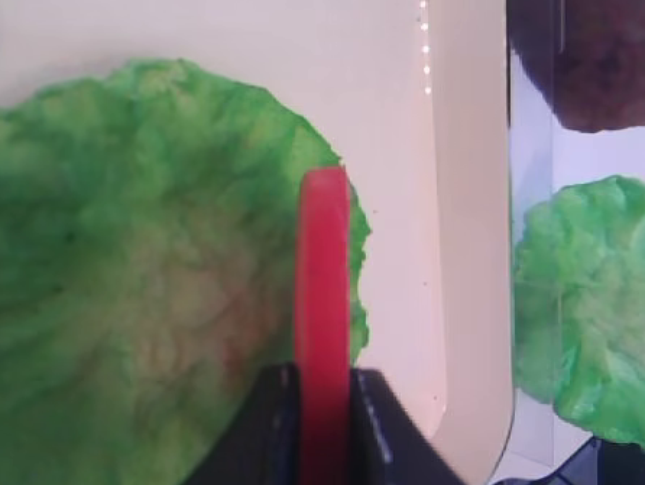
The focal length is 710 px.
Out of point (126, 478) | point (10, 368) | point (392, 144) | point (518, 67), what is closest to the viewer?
point (10, 368)

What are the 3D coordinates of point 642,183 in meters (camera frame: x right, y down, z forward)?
(0.118, -0.022, 0.264)

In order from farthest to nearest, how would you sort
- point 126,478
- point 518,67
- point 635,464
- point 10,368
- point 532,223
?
point 635,464
point 532,223
point 518,67
point 126,478
point 10,368

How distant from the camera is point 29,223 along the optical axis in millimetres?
137

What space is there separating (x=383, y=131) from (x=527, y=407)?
0.476 ft

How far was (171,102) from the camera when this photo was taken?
0.15 m

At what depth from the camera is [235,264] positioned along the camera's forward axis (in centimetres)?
17.1

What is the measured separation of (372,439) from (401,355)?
16.7 centimetres

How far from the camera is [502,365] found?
263 mm

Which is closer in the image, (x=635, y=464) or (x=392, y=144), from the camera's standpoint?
(x=392, y=144)

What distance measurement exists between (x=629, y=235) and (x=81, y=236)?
21.1cm

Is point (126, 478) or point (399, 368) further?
point (399, 368)

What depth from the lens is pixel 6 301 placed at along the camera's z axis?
0.14 metres

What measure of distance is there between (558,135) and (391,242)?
11.8cm

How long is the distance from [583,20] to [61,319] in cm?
18.4

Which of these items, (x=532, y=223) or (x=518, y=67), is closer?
(x=518, y=67)

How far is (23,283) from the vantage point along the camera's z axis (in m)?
0.14

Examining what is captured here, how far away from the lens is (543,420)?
0.30 metres

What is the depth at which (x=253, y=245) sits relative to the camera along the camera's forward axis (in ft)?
0.57

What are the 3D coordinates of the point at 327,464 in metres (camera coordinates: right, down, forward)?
(0.001, 0.032, 0.104)

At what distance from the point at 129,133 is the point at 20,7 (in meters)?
0.03

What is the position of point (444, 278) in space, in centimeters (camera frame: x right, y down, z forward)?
(4.6, 1.3, 26.5)

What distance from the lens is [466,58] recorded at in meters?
0.23
